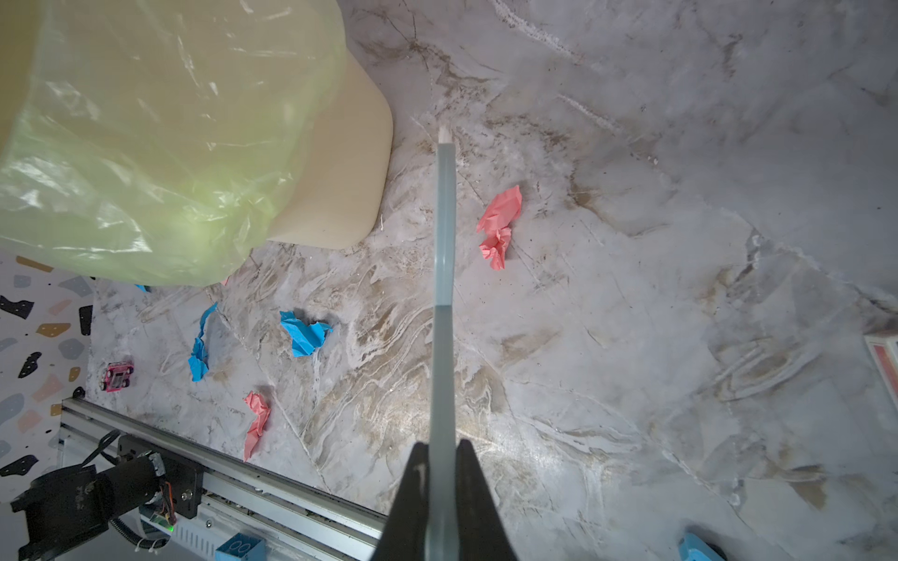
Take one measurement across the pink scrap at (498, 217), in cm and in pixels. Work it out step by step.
Physical size ~ 6.5 cm
Opposite edges: (487, 259), (507, 190)
Apparent size = sqrt((507 - 487)**2 + (259 - 190)**2) = 72 px
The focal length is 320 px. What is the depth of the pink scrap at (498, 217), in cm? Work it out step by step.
Depth = focal length * physical size / apparent size = 320 * 6.5 / 72 = 28.9 cm
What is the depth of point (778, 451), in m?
0.235
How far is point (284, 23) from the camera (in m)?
0.163
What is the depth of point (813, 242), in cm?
23.4
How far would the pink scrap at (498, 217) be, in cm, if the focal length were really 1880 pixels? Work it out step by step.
Depth = focal length * physical size / apparent size = 1880 * 6.5 / 72 = 169.7 cm
